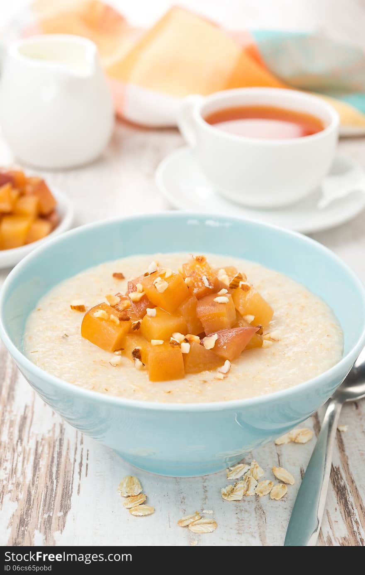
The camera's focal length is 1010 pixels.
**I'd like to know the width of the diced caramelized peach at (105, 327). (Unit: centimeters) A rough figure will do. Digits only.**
2

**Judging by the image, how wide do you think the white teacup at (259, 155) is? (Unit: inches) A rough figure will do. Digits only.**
4

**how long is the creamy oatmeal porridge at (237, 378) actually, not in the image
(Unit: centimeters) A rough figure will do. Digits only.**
14

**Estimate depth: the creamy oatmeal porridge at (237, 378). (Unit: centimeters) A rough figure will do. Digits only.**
42

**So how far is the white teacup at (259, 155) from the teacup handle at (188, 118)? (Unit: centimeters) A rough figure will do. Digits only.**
9

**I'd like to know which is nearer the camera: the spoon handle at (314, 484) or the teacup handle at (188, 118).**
spoon handle

